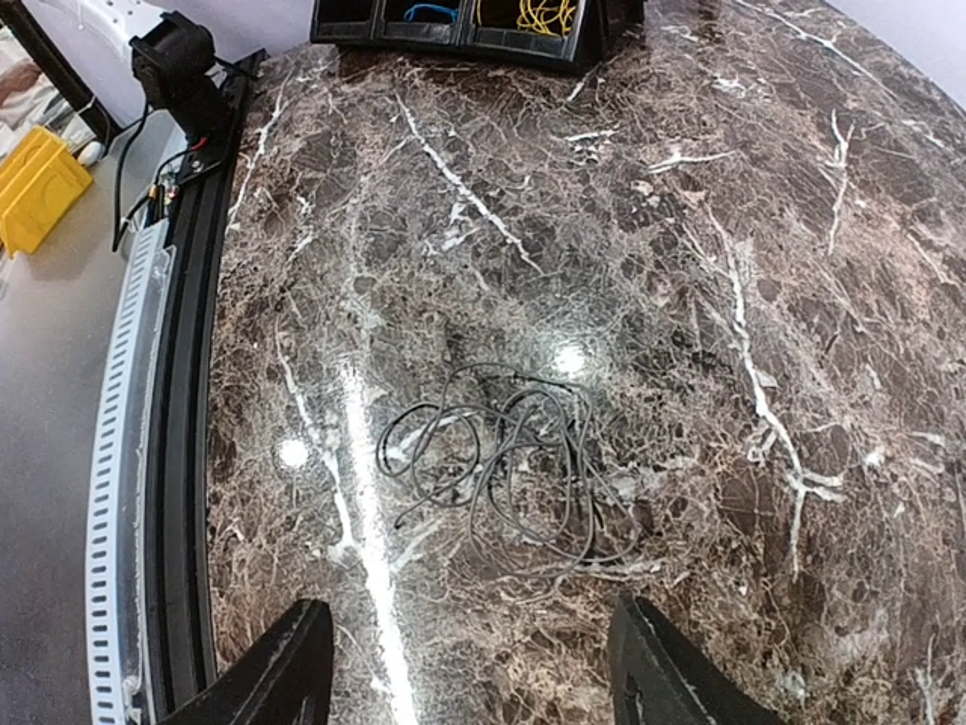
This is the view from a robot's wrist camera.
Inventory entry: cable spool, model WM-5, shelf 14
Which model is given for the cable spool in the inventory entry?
The cable spool's model is WM-5.
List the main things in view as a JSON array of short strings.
["brown marbled surface", "tangled thin cable", "black bin with compartments", "blue wire", "yellow wires", "yellow plastic object", "black rail", "white slotted strip", "black motor-like device", "two dark gripper fingers"]
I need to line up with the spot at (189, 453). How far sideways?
left by 19.2cm
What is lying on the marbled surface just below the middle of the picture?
It is a loosely tangled length of thin, dark cable.
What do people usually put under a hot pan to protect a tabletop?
A trivet or heatproof mat
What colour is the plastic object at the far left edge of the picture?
Yellow
